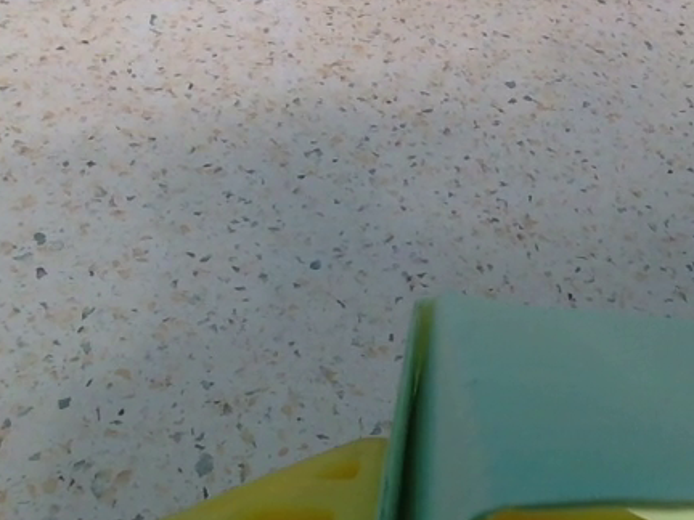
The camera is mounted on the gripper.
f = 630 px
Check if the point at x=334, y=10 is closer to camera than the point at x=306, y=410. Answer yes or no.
no

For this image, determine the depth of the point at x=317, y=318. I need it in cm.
17.7 cm

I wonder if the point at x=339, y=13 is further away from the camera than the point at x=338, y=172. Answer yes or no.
yes

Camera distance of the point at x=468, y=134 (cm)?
21.9 cm

